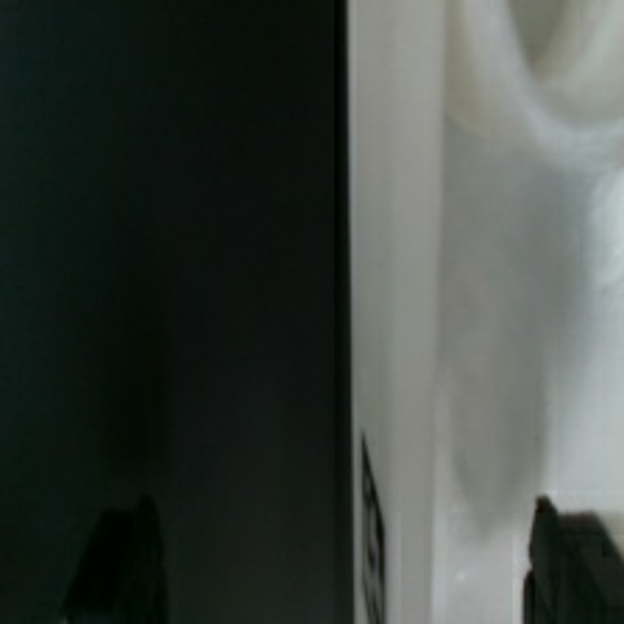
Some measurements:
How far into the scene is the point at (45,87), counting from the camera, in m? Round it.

0.10

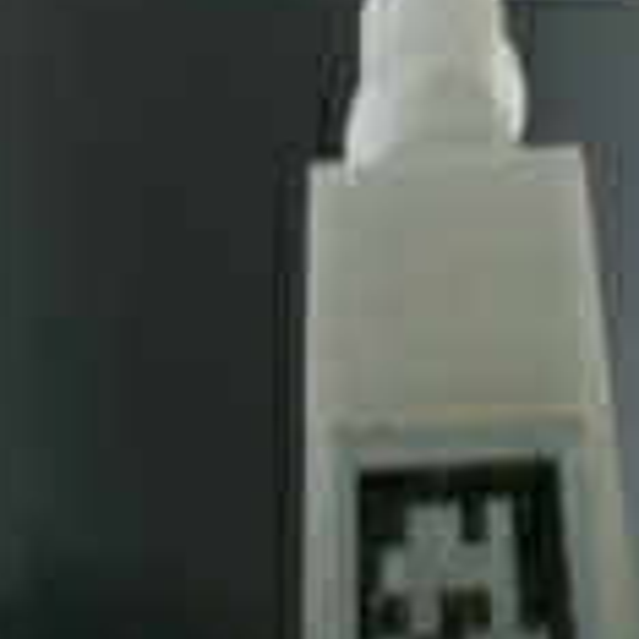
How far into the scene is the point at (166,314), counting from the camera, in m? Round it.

0.30

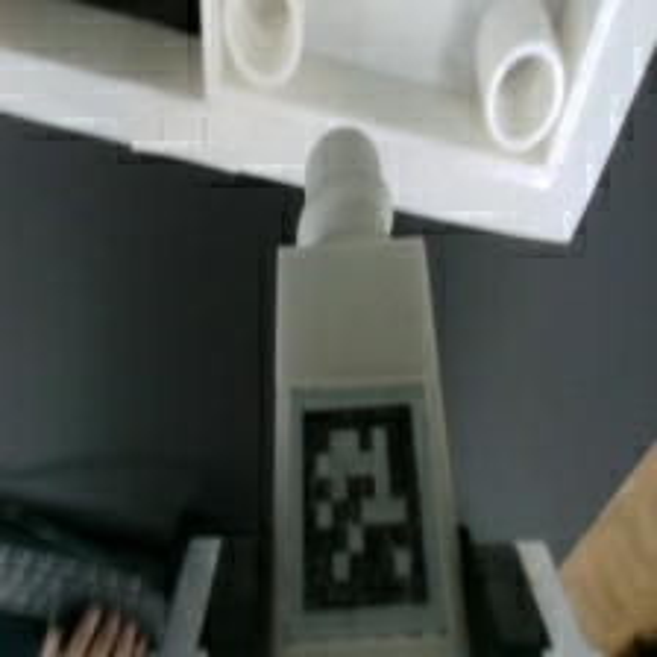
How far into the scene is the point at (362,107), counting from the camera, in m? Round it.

0.22

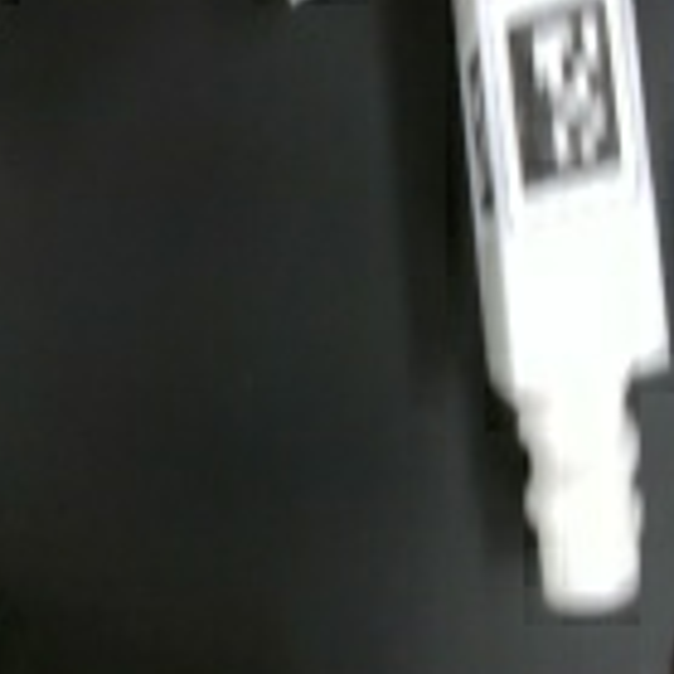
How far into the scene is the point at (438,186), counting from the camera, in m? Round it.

0.19

